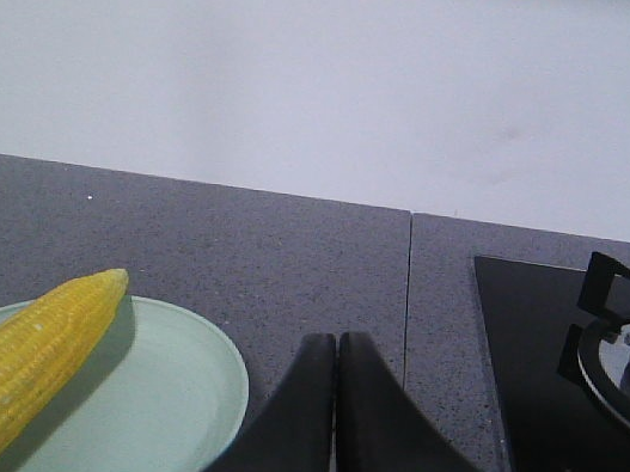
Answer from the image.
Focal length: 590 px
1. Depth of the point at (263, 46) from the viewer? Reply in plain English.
It's 60 cm away.
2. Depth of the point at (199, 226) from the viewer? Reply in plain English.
It's 55 cm away.
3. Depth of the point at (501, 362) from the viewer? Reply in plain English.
It's 40 cm away.
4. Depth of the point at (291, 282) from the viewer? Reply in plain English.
It's 48 cm away.
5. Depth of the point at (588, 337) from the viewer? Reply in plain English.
It's 43 cm away.
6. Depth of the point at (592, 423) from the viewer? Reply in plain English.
It's 36 cm away.
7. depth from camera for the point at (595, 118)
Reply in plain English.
I'd estimate 58 cm.
